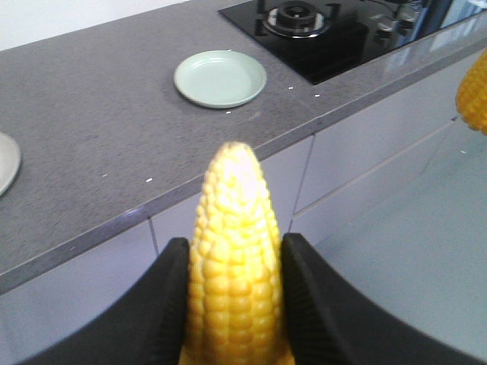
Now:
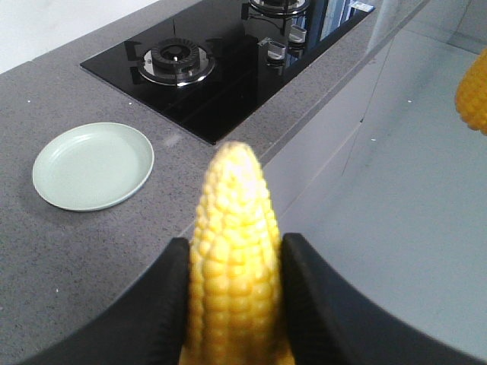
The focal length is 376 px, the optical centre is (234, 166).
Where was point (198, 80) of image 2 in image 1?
[310, 36]
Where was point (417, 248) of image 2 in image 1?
[486, 262]
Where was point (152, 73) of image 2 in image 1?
[274, 25]
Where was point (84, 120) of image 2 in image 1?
[215, 50]
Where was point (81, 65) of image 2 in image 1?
[219, 11]
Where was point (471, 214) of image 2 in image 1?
out of view
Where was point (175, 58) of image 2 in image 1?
[296, 16]
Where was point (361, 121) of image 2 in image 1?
[452, 119]
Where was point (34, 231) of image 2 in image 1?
[169, 112]
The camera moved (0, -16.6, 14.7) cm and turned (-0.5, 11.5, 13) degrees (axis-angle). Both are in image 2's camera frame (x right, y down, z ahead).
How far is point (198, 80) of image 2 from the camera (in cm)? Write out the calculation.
In image 1: (310, 36)
Lens distortion: small
Corrected for the turn = (310, 36) rotated by (0.5, -11.5, -13) degrees = (203, 29)
Parallax in y = 29 - 80 = -51 px
Pixels from centre = 29 - 166 = -137 px
Depth = (focal length × move down - pixels from centre × move ahead) / parallax = (376 × (-16.6) - (-137) × 14.7) / (-51) = (-6241.6 - (-2013.9)) / (-51) = -4227.7 / (-51) = 82.9 cm
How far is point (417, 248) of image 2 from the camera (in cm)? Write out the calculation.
In image 1: (486, 262)
Lens distortion: small
Corrected for the turn = (486, 262) rotated by (0.5, -11.5, -13) degrees = (401, 204)
Parallax in y = 204 - 248 = -44 px
Pixels from centre = 204 - 166 = 38 px
Depth = (focal length × move down - pixels from centre × move ahead) / parallax = (376 × (-16.6) - 38 × 14.7) / (-44) = (-6241.6 - 558.6) / (-44) = -6800.2 / (-44) = 154.5 cm
